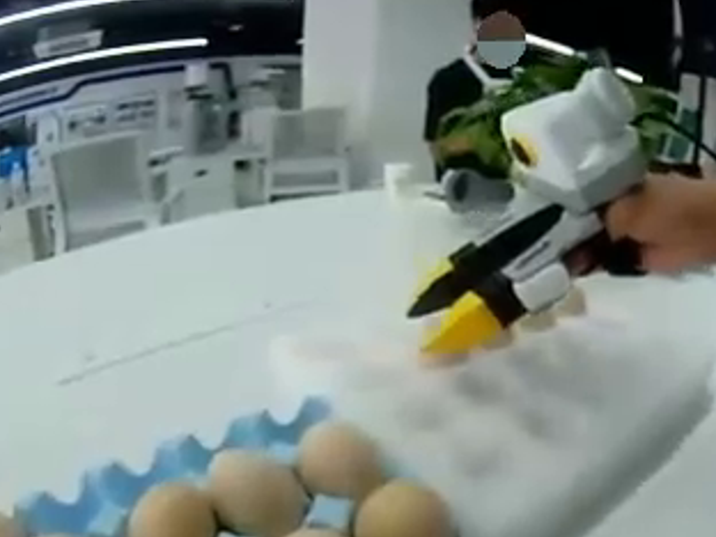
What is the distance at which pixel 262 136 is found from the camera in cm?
293.6

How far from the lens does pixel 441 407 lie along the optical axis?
279 millimetres

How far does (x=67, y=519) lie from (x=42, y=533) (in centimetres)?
1.8

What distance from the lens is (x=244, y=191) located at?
2869mm

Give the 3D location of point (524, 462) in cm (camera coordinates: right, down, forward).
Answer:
(8.7, 10.0, 22.9)

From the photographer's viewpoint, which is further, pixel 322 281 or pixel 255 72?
pixel 255 72

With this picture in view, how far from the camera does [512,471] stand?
222mm

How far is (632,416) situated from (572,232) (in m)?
0.124

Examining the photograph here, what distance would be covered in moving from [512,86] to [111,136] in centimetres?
154.6

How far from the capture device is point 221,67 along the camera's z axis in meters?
5.341

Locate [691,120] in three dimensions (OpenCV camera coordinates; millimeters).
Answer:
(1415, -757, 1737)

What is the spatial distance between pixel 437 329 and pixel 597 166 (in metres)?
0.138

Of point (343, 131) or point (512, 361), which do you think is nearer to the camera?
point (512, 361)

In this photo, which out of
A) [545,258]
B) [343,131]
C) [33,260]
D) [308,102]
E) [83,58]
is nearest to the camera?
[545,258]

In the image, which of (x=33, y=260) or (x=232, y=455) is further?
(x=33, y=260)

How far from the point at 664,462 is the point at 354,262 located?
47.2 centimetres

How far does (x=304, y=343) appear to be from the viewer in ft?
1.207

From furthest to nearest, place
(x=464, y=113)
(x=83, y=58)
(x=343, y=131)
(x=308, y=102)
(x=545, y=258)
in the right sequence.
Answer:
1. (x=83, y=58)
2. (x=308, y=102)
3. (x=343, y=131)
4. (x=464, y=113)
5. (x=545, y=258)

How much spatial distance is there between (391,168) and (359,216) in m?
0.256

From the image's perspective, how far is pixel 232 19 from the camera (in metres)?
5.178

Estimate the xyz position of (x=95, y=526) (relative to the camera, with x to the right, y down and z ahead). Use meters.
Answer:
(-0.129, 0.108, 0.180)

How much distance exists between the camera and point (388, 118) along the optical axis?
324.1 centimetres

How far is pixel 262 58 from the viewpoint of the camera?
5.405 m
